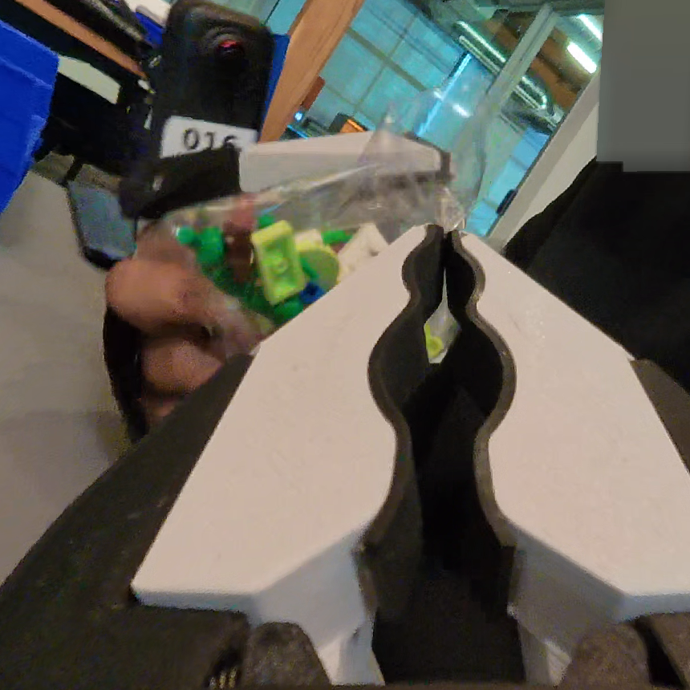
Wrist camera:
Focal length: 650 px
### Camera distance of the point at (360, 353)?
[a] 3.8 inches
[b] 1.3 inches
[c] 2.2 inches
a

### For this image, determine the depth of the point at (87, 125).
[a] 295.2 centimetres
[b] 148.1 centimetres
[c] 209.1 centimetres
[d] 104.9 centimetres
c

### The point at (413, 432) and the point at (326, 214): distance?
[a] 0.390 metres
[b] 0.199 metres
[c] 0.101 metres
b

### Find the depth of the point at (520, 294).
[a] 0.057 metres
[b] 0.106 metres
b

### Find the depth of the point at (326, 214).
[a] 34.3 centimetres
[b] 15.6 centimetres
b

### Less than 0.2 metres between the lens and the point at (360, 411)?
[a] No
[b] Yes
b

